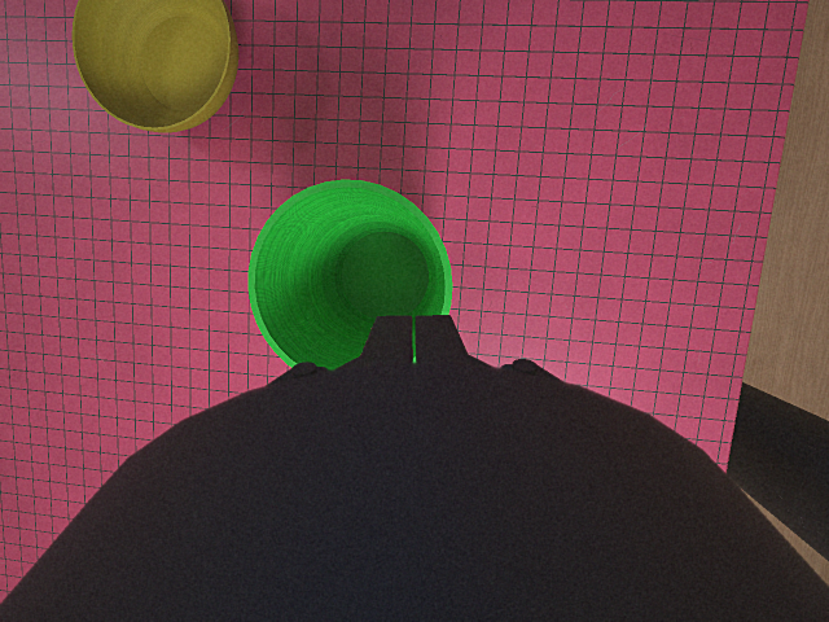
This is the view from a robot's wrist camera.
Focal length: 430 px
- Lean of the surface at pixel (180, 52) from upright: 90 deg
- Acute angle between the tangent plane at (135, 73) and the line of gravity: 56 deg
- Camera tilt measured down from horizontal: 80 deg
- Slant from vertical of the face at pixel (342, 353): 8 deg
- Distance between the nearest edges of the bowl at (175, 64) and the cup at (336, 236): 3.7 in
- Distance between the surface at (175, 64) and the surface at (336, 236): 5.9 in
